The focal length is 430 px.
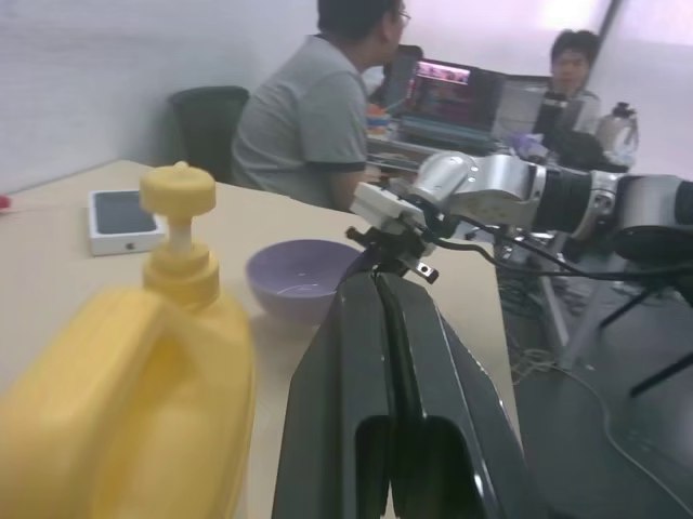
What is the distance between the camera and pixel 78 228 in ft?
1.974

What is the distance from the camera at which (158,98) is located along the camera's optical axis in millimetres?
887

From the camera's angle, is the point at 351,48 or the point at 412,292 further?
the point at 351,48

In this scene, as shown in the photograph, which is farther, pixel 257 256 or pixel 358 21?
pixel 358 21

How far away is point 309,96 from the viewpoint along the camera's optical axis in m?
0.914

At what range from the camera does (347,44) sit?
97.2 centimetres

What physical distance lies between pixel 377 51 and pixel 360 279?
1.051 metres

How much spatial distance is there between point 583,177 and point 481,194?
93 millimetres

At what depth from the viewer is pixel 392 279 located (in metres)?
0.085

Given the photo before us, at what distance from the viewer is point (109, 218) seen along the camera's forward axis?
1.918ft

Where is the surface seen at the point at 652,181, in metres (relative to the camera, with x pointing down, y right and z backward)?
(-0.069, 0.263, -0.363)

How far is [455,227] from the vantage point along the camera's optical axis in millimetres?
416

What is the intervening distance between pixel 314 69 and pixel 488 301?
0.634m

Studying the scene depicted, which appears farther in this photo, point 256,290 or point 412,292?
point 256,290

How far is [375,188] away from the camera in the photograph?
403 millimetres

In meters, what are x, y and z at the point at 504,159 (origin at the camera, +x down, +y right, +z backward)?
(-0.095, 0.146, -0.396)

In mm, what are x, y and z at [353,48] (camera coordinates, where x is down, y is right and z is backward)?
(-492, 16, -978)

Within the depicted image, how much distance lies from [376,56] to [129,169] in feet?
2.010

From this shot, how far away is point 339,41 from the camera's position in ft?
3.181

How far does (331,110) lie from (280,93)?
123 millimetres

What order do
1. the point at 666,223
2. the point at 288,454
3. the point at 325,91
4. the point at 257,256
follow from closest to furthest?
the point at 288,454
the point at 666,223
the point at 257,256
the point at 325,91

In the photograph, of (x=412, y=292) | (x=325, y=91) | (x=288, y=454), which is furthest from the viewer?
(x=325, y=91)

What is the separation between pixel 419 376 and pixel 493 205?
35.7cm
